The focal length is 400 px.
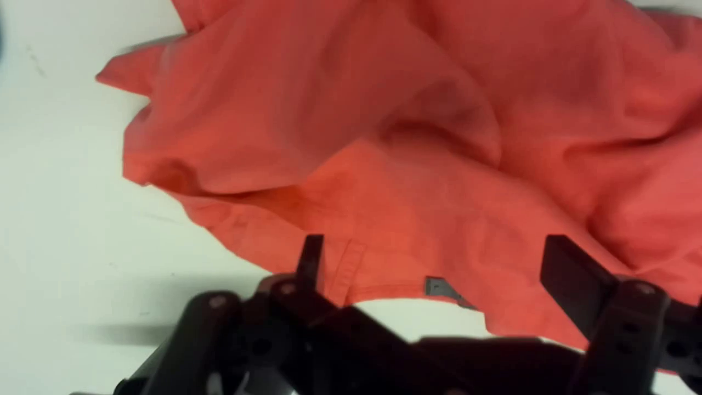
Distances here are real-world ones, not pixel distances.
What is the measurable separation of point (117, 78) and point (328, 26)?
0.14 m

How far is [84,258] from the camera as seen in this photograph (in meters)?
0.36

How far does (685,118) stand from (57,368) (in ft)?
1.95

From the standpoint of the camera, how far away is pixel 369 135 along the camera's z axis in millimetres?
234

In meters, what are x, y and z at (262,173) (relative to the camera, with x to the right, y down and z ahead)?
(-0.054, -0.016, 0.241)

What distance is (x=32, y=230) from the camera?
357mm

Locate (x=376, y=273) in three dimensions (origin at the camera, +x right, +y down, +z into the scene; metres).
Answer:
(0.017, 0.054, 0.293)

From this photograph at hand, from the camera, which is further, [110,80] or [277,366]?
[110,80]

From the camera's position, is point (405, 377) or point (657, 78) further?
point (657, 78)

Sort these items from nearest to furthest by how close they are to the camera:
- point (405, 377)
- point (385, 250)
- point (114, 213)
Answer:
point (405, 377), point (385, 250), point (114, 213)

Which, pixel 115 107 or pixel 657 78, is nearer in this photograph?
pixel 657 78

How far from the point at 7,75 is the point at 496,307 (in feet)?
1.24

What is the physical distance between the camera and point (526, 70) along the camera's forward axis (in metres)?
0.21

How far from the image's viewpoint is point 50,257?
367 millimetres

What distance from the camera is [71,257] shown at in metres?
0.36

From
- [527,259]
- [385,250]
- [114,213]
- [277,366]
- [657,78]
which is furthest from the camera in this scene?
[114,213]

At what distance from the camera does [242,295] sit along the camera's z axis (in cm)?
34.0

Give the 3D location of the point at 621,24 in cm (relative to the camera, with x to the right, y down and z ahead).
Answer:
(12.6, -8.2, 18.9)

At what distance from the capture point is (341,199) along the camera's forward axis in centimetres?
27.0

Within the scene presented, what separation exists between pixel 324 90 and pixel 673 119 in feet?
0.60

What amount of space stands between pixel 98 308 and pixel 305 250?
0.34m

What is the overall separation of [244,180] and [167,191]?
0.199 feet

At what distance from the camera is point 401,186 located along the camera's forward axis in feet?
0.82
